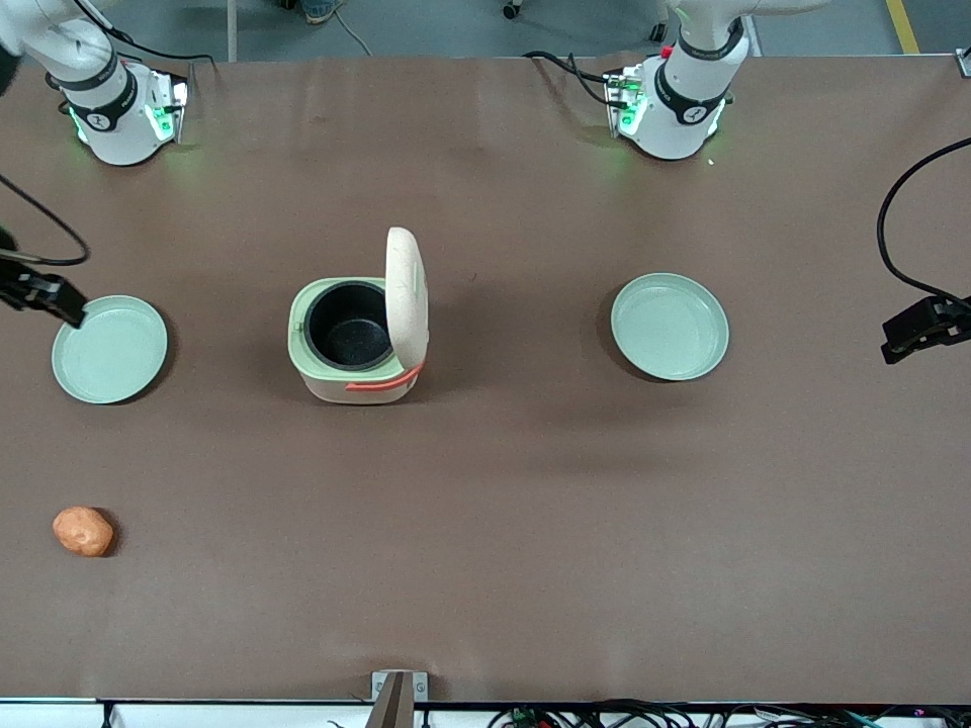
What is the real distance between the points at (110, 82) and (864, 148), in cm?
140.1
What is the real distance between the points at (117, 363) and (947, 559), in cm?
135.7
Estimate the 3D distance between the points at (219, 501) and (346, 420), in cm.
24.0
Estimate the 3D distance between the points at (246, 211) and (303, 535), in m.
0.61
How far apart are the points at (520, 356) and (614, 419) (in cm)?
18.5
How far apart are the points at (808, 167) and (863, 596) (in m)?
0.78
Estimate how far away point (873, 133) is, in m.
1.30
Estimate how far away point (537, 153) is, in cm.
129.5
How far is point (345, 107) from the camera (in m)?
1.32
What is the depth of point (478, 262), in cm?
120.5
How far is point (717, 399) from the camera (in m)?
1.10
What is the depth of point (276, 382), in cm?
114.3
